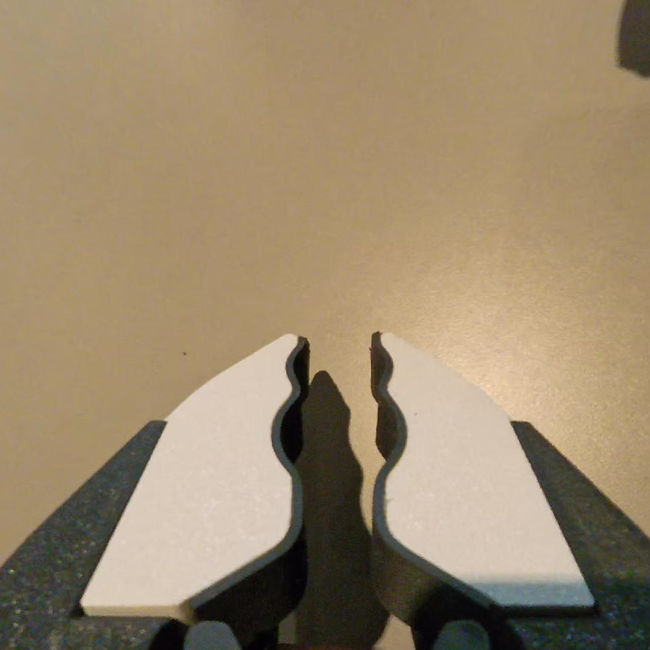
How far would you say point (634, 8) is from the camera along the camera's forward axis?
17.5cm

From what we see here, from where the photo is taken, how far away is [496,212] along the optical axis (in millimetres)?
162

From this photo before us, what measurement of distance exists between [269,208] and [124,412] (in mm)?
94

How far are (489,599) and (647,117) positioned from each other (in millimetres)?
161

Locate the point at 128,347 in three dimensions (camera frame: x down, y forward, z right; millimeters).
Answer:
(12, 190, -76)

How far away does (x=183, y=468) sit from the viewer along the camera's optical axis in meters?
0.083

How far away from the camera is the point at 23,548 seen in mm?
68

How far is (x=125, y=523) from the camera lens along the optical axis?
0.072 metres

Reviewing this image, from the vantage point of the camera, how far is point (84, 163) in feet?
0.787

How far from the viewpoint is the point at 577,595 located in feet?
0.197

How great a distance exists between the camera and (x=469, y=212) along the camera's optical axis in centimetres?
16.5

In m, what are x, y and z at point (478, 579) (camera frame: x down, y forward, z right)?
(0.036, 0.062, 0.021)

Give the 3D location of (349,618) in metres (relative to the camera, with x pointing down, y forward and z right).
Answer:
(0.084, 0.126, 0.007)

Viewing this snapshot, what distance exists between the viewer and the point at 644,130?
156mm

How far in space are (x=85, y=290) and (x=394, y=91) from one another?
148mm
